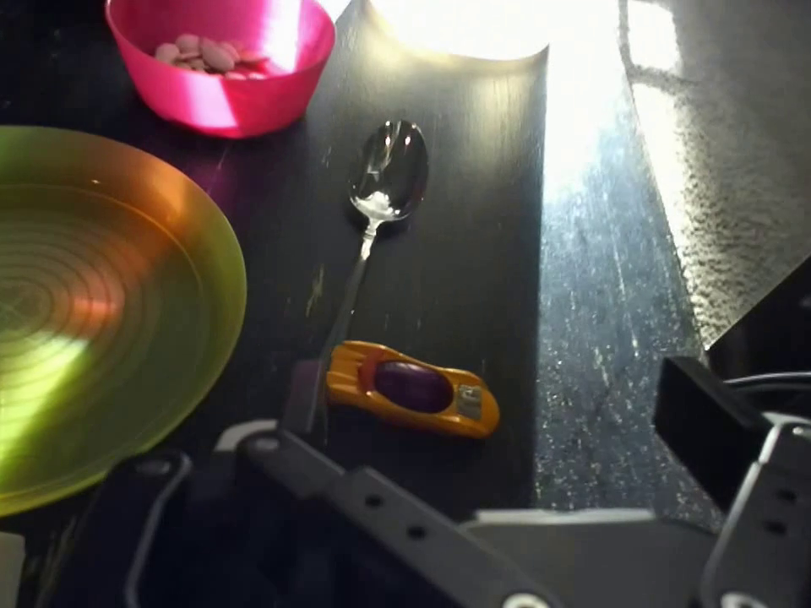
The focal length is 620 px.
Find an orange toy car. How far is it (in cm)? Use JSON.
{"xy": [413, 388], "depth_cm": 25.1}
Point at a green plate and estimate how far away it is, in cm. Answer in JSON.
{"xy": [8, 309], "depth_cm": 25.1}
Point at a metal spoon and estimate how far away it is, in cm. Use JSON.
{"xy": [365, 252], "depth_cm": 31.6}
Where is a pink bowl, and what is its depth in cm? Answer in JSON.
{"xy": [227, 105], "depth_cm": 32.3}
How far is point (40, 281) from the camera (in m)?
0.26
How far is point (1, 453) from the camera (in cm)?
21.8
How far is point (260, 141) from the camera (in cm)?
36.0
